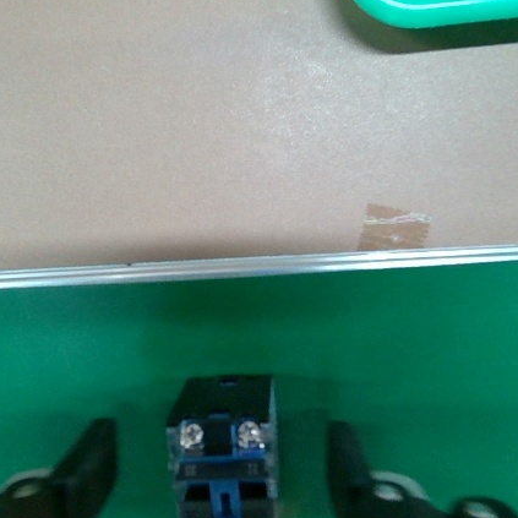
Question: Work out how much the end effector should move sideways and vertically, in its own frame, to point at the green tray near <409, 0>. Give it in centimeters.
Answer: In the gripper's own frame, pointing the fingers straight at the green tray near <409, 0> calls for a shift of 7 cm to the right and 16 cm up.

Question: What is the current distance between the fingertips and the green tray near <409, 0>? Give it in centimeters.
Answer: The green tray near <409, 0> is located 18 cm from the end effector's fingertips.

